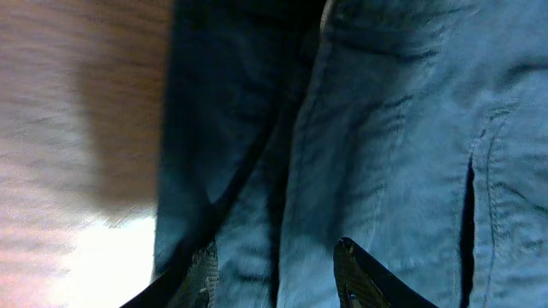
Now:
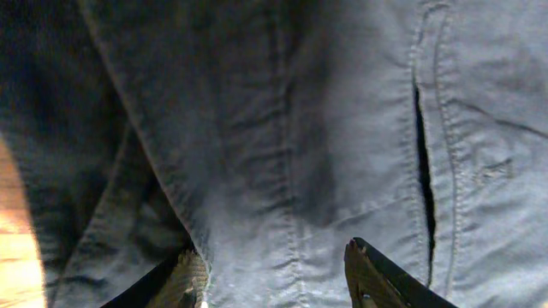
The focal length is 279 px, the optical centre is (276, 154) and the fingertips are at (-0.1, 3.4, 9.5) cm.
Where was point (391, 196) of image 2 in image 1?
[436, 255]
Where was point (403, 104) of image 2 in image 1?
[459, 181]
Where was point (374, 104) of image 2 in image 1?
[438, 179]
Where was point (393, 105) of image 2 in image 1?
[451, 181]
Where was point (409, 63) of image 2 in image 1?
[469, 150]
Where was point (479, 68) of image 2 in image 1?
[523, 159]
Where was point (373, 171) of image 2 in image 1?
[425, 232]
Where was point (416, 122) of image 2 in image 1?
[465, 197]
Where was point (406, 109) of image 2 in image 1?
[460, 185]
